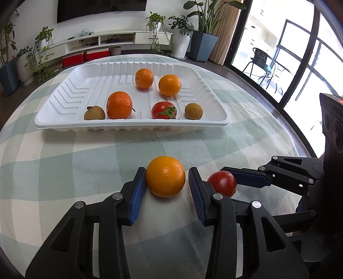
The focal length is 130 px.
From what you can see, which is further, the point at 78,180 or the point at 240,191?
the point at 240,191

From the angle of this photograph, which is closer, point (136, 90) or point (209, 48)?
point (136, 90)

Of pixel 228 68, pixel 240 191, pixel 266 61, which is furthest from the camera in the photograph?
pixel 228 68

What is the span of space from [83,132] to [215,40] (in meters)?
2.35

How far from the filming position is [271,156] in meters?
0.18

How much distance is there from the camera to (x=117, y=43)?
1.39 m

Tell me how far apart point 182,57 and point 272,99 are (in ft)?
5.43

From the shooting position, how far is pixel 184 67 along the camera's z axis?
27.6cm

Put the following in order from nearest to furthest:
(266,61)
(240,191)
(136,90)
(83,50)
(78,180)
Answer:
(78,180)
(240,191)
(136,90)
(83,50)
(266,61)

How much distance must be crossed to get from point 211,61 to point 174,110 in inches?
105.75

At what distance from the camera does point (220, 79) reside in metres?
0.35

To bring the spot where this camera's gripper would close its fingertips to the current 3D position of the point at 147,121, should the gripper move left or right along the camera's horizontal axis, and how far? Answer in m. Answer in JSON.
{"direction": "left", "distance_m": 0.021}

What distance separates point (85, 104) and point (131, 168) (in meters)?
0.14

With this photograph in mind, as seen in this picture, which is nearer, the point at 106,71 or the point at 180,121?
the point at 180,121

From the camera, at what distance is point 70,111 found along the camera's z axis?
0.545ft

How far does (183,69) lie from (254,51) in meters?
2.61

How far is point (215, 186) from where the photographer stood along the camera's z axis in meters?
0.11

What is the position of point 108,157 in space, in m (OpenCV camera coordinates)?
(-0.065, 0.021, 0.134)

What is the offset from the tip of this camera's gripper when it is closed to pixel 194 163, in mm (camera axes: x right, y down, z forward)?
(30, -5, 16)

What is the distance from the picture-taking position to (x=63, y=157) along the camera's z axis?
11.9cm

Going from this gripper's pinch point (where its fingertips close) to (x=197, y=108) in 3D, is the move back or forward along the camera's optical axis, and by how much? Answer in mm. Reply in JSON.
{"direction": "forward", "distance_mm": 49}

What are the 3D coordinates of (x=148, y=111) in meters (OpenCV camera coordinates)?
(-0.028, -0.039, 0.193)

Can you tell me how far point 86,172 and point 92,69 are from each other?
234 mm

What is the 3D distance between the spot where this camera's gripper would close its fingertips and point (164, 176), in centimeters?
3.0

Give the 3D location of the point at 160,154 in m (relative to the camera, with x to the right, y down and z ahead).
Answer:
(-0.008, 0.018, 0.147)

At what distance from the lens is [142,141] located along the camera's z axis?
15.6cm

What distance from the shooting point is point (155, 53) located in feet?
5.21
